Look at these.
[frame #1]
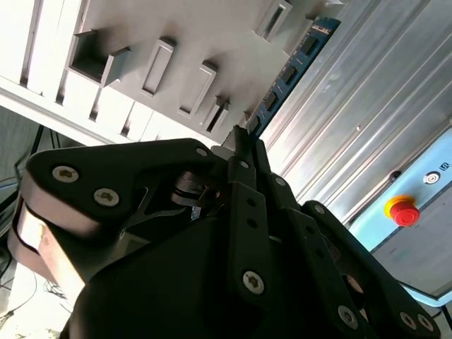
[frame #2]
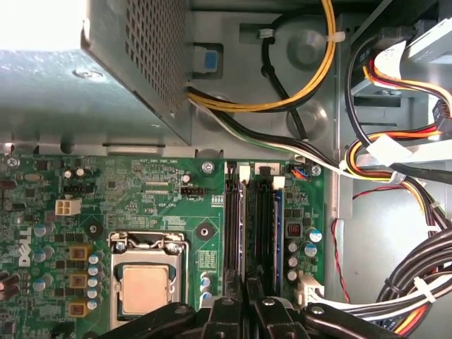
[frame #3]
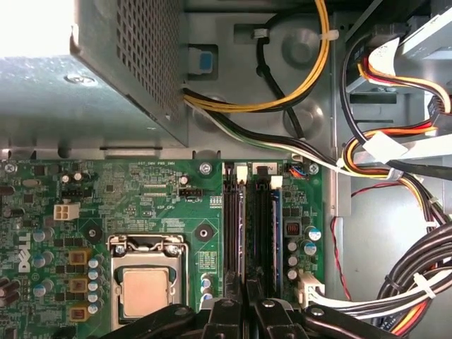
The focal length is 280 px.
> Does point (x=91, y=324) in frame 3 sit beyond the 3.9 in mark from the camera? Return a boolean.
true
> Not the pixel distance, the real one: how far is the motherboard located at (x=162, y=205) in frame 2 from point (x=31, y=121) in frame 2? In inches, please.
3.6 in
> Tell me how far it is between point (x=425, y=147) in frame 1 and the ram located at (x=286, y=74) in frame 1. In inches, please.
11.1 in
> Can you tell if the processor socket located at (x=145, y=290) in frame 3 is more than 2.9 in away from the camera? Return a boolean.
true
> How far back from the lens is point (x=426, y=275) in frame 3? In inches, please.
5.4 in
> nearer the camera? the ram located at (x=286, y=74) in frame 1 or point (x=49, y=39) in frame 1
the ram located at (x=286, y=74) in frame 1
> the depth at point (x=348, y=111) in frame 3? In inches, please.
5.3 in
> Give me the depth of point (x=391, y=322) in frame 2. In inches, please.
5.5 in
